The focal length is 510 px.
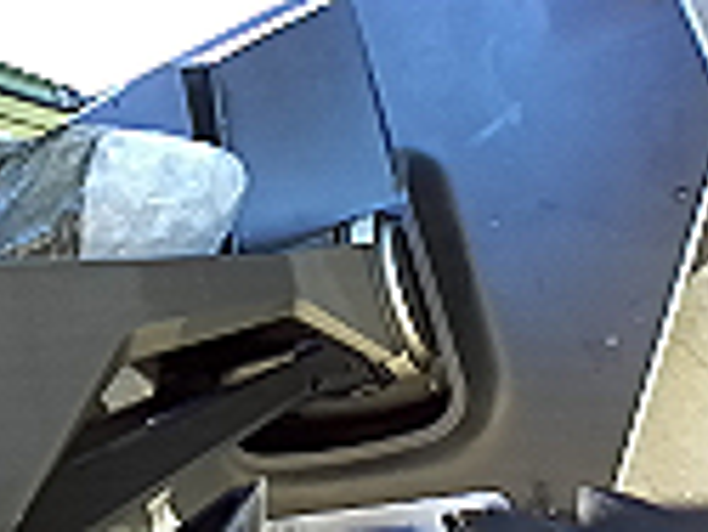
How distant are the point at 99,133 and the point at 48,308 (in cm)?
18.7

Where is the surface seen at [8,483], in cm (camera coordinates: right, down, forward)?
(-7.4, 4.7, 10.9)

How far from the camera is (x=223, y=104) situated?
560mm

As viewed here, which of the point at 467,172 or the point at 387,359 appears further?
the point at 467,172

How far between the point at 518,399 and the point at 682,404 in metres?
0.364

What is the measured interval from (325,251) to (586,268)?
0.614ft

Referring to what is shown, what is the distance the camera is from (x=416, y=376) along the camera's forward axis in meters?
0.351

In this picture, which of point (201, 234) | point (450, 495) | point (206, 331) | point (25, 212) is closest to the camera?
point (206, 331)

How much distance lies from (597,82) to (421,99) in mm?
129

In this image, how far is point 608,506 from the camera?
3.65 inches

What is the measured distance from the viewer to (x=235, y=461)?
1.383ft

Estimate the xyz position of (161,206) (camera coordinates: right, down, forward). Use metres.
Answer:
(-0.109, -0.034, 0.289)

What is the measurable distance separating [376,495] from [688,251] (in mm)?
274

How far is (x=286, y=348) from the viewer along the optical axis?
290 mm

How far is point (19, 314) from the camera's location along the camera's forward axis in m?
0.119

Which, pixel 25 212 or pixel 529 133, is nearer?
pixel 25 212

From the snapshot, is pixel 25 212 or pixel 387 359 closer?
pixel 25 212

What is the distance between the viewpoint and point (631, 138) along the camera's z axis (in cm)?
35.1

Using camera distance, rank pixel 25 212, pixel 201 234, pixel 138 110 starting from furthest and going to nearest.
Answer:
1. pixel 138 110
2. pixel 201 234
3. pixel 25 212

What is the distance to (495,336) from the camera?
36.3 centimetres

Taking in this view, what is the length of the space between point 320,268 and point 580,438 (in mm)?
216

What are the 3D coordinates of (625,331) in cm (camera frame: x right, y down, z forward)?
(18.0, 4.3, 33.8)

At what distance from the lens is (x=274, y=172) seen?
1.655ft
